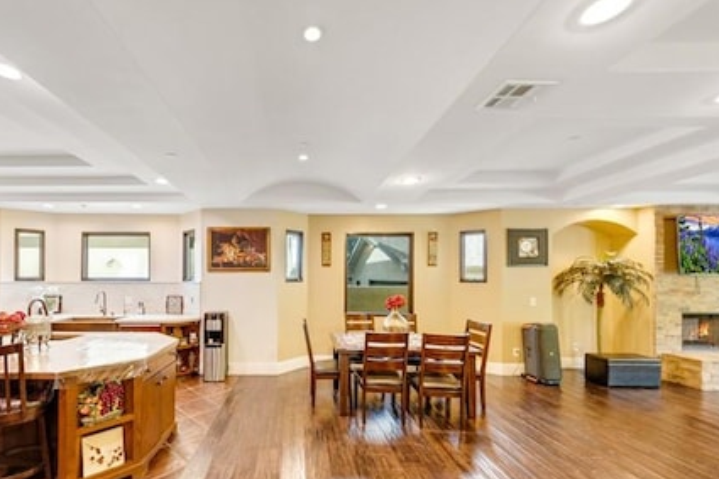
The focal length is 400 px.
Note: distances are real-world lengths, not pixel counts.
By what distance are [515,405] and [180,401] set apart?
3.98 meters

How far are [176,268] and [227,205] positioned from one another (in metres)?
1.53

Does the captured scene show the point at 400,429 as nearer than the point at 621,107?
No

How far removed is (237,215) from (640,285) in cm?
622

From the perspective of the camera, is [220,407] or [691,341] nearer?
[220,407]

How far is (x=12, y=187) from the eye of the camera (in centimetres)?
436

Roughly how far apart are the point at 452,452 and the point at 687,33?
3.16 metres

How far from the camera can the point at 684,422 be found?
4626 millimetres

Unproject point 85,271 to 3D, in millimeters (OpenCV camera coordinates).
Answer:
(-4615, 540, 5933)

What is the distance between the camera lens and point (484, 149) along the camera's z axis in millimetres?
3790

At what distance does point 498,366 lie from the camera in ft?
21.5

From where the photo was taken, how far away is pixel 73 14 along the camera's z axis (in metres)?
1.53

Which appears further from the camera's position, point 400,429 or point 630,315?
point 630,315

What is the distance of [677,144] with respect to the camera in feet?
14.8

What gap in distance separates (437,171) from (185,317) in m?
4.18

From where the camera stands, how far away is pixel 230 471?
2.75 metres

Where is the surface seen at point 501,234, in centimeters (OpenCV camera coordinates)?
(209, -2, 671)

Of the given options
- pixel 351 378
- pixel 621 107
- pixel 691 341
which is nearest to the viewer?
pixel 621 107

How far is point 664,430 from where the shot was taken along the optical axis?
14.2 feet

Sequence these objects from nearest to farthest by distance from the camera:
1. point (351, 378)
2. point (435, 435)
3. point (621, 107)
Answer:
1. point (621, 107)
2. point (435, 435)
3. point (351, 378)

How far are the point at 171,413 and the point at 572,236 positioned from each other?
6.59 meters

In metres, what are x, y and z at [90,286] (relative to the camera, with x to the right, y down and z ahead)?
(-4.50, 0.79, 5.89)

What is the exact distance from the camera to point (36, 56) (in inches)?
68.4
